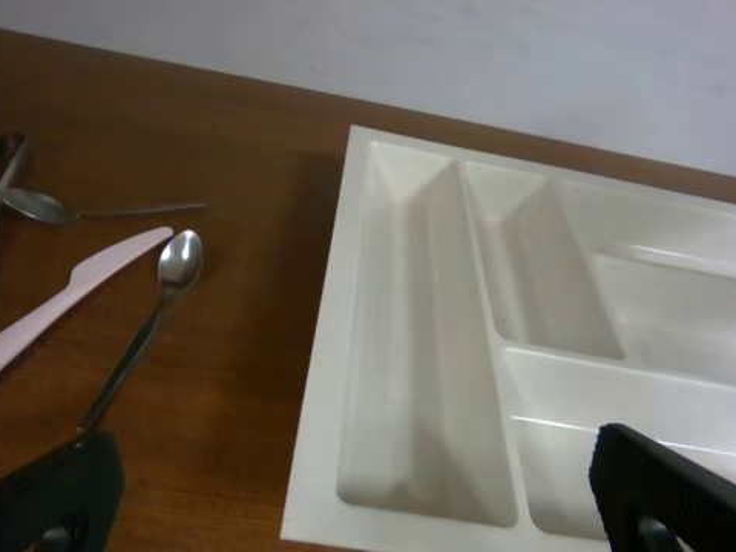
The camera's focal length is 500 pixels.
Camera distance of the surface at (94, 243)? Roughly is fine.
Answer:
33 centimeters
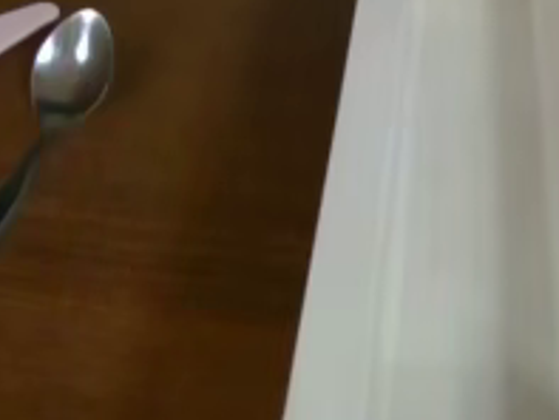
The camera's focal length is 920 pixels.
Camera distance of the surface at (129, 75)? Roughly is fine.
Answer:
34 centimeters
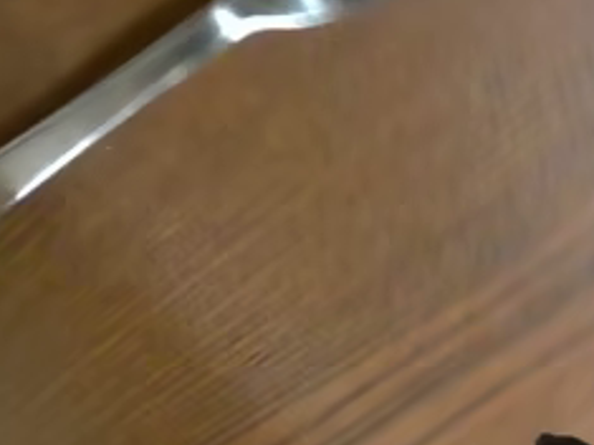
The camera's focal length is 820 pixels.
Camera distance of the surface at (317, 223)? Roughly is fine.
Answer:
19 centimeters
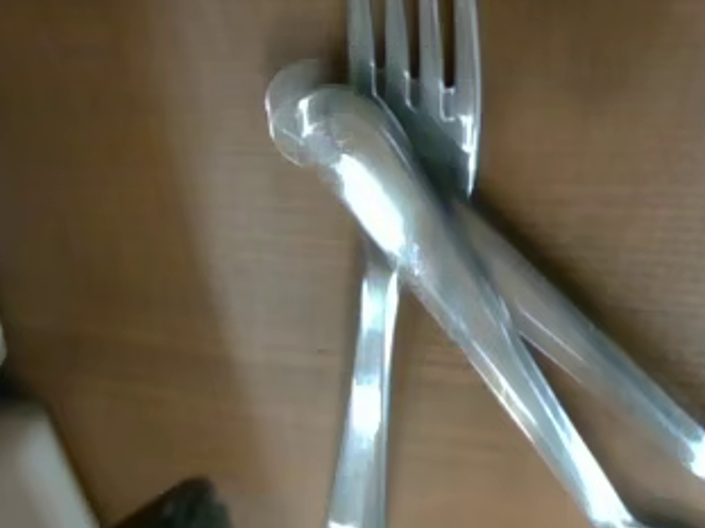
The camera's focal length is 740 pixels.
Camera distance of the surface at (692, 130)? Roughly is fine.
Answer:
12 centimeters
